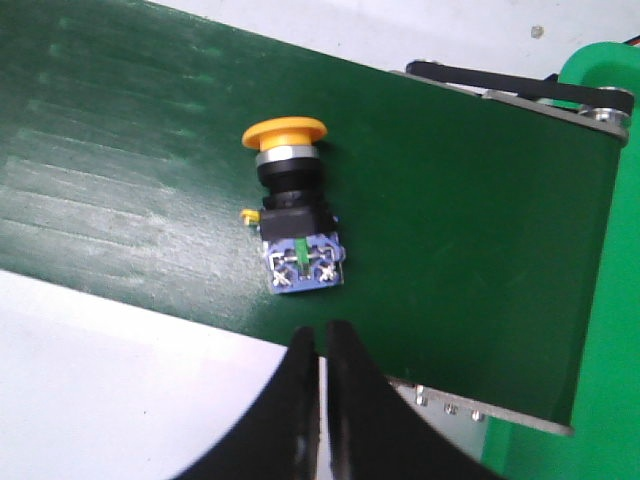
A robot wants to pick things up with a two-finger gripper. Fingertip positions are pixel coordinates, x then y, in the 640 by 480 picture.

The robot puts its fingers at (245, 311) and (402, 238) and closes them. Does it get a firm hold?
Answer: No

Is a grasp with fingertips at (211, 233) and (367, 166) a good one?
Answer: Yes

